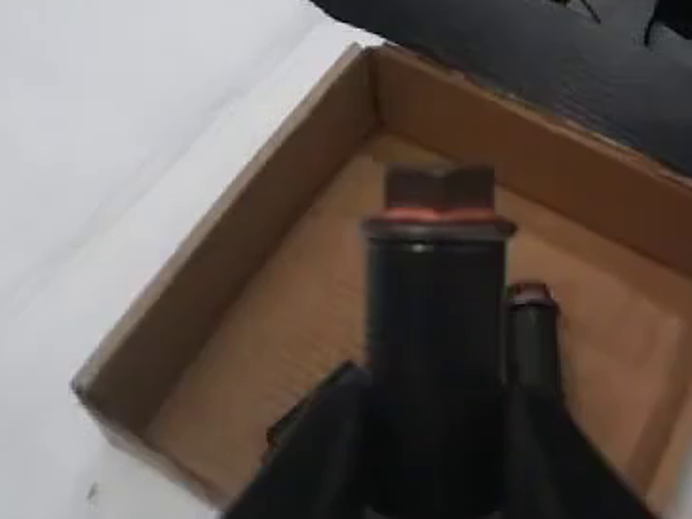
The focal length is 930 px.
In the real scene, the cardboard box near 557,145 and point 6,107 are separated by 21 cm, point to point.
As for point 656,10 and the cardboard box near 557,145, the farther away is point 656,10.
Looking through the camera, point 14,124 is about 37 cm away.
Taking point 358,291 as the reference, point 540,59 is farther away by 6 cm.
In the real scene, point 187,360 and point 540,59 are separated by 19 cm, point to point.
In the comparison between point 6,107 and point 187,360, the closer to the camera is point 187,360.
